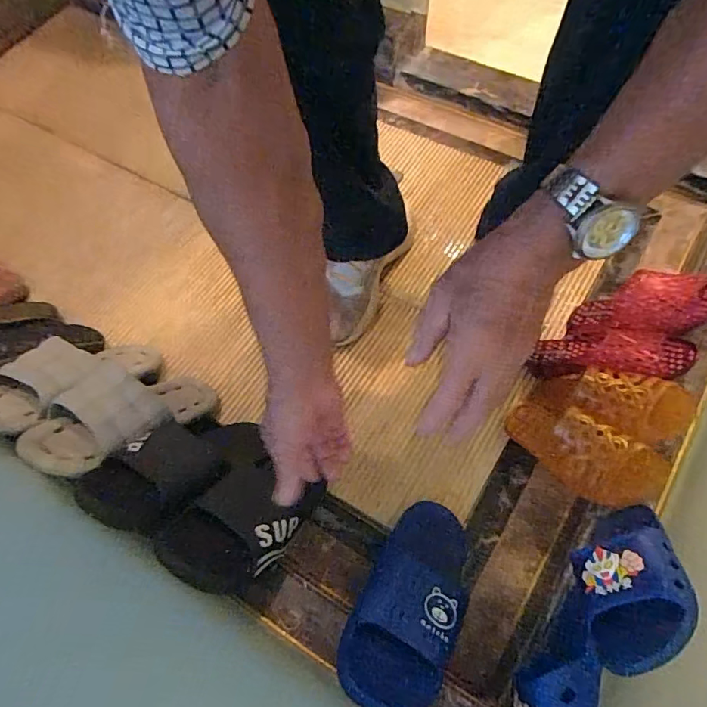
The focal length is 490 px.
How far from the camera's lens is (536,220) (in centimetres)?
32.8

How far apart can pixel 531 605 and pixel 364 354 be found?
421mm

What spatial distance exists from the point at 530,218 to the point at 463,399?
131 mm

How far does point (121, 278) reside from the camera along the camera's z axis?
88.0 centimetres

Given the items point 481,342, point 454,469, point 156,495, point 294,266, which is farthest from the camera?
point 454,469

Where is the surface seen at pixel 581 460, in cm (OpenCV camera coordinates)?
(25.9, 12.2, 55.0)

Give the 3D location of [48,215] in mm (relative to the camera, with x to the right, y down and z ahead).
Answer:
(-651, -288, 1074)

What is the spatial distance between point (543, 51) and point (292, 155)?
3.526ft

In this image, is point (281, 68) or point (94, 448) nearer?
point (281, 68)

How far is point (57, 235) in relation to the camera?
1040mm

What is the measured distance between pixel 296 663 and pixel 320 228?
1.426 ft

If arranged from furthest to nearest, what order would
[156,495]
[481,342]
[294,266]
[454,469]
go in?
[454,469] → [156,495] → [294,266] → [481,342]

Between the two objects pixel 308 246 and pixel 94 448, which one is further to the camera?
pixel 94 448

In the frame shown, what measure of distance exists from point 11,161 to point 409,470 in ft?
3.668

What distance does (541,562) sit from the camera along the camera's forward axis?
1.990 feet

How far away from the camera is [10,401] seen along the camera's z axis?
0.598 metres

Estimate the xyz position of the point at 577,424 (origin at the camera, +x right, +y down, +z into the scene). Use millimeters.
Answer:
(258, 83, 562)

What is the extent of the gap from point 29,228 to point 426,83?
34.47 inches

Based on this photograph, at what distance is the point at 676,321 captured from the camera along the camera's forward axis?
0.626 meters

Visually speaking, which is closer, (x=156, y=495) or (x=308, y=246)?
(x=308, y=246)

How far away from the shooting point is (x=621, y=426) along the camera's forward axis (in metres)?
0.550

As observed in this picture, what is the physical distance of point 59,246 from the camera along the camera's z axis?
1009mm

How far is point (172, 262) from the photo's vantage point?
86.7 centimetres
